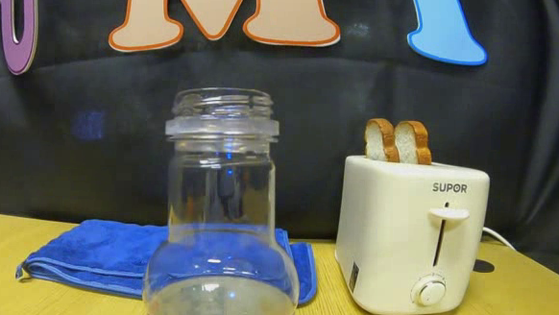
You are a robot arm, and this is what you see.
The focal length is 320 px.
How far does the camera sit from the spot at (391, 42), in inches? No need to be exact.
It's 18 in away.
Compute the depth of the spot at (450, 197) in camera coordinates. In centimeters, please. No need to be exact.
It's roughly 24 cm from the lens.
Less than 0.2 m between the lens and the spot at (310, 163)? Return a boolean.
False
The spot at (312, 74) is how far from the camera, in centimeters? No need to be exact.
46 cm.
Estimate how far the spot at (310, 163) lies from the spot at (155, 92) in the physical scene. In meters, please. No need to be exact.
roughly 0.28 m
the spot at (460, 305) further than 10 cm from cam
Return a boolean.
True
